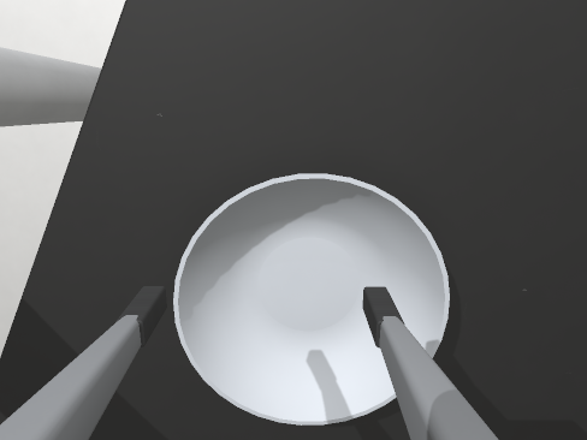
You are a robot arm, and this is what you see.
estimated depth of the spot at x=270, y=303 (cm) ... 30
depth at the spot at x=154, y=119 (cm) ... 27
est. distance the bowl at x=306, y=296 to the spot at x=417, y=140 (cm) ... 13
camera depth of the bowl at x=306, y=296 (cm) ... 30
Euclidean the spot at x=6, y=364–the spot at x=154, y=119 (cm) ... 22
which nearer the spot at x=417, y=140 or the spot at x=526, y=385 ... spot at x=417, y=140
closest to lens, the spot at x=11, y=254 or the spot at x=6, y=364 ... spot at x=6, y=364
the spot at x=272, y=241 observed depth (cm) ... 29
